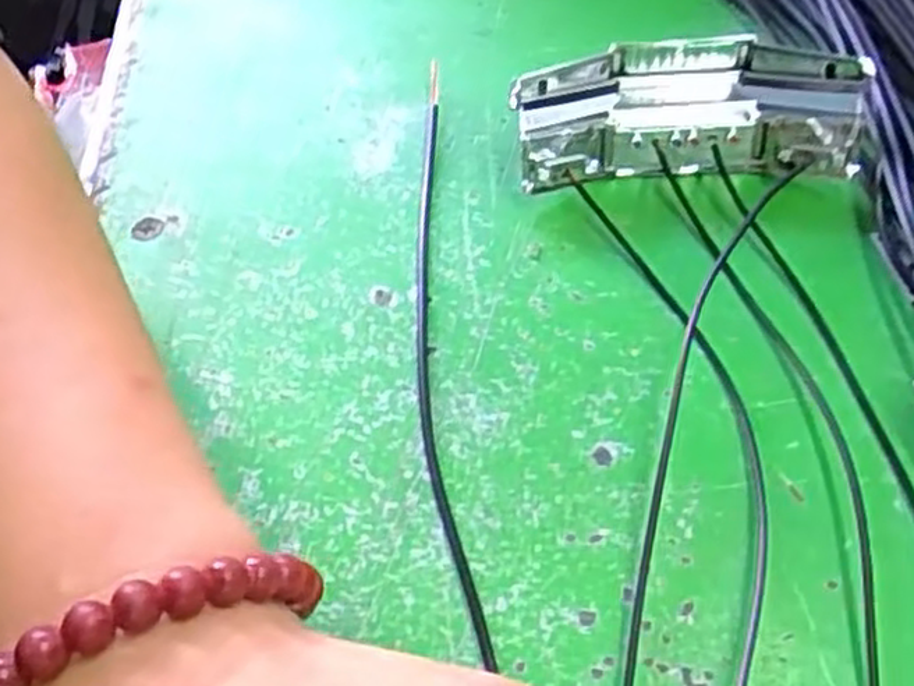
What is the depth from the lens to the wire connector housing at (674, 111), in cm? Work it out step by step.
Edges: (510, 106), (869, 88)
Real size across the view: about 10.6 cm
Apparent size = sqrt((869 - 510)^2 + (106 - 88)^2) = 359 px
Focal length: about 970 px
Depth = focal length * real size / apparent size = 970 * 10.6 / 359 = 28.6 cm
